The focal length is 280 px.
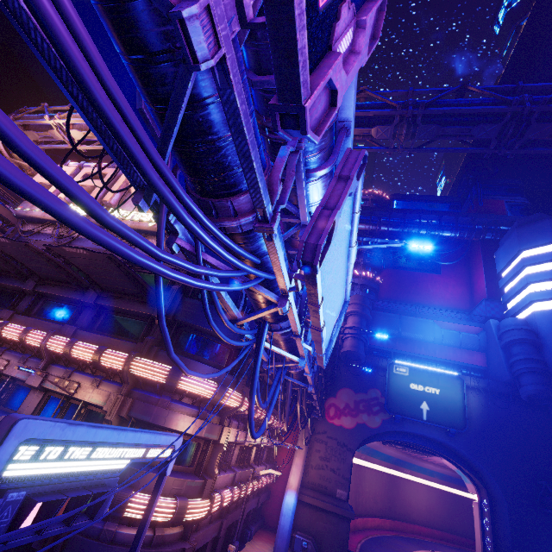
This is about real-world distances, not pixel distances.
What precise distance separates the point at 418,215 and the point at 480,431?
3336 centimetres

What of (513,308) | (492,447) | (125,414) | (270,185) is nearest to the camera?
(270,185)

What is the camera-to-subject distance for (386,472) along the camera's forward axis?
4953 centimetres

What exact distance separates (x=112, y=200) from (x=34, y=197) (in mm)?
19649

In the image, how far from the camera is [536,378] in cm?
2556

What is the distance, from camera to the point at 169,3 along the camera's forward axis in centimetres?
211

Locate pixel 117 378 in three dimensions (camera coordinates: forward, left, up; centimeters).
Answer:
(1345, 771, -498)

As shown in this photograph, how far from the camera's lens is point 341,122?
6.99 m

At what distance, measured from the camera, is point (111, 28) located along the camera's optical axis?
2754mm

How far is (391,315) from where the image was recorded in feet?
120

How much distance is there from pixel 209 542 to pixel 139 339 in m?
12.6

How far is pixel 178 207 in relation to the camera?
110 inches

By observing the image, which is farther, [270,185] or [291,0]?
[270,185]

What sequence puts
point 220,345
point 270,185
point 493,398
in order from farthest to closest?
point 493,398 > point 220,345 > point 270,185

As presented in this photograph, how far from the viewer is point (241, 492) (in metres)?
17.5

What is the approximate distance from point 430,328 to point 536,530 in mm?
18928

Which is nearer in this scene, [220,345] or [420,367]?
[220,345]

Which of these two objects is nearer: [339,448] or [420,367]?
[339,448]

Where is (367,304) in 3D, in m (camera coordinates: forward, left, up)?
(33.41, -11.12, -3.39)

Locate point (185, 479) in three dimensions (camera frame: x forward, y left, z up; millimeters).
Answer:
(12141, 3965, -8935)

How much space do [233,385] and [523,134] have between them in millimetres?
19956

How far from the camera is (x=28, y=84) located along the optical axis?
6906cm

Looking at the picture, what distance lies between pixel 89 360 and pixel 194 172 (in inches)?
529
